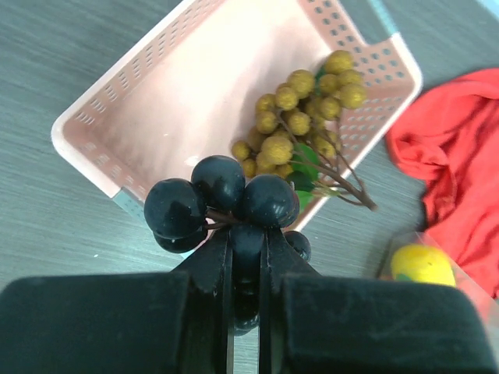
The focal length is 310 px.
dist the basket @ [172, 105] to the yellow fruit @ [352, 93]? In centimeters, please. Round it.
The distance is about 18 centimeters.
